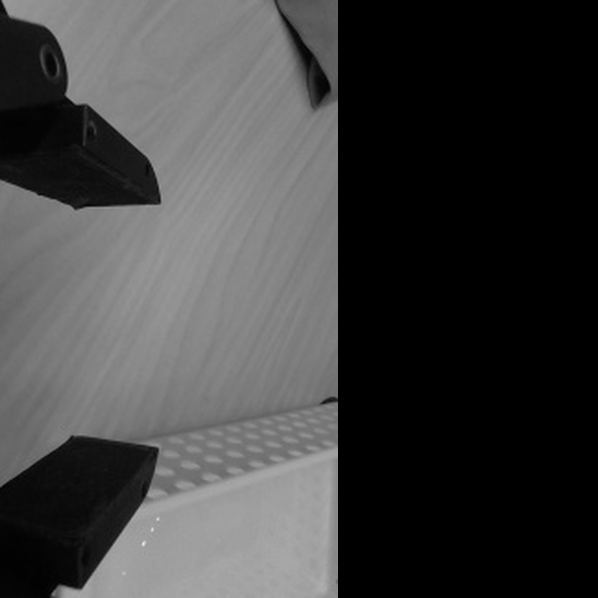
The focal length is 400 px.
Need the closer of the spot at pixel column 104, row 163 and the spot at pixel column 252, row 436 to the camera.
spot at pixel column 104, row 163
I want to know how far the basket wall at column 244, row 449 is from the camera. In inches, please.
8.2
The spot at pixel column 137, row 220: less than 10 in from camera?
Yes.
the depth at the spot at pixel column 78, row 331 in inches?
7.9
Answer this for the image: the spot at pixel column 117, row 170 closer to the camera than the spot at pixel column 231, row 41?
Yes.
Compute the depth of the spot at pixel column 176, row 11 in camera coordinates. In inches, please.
8.7
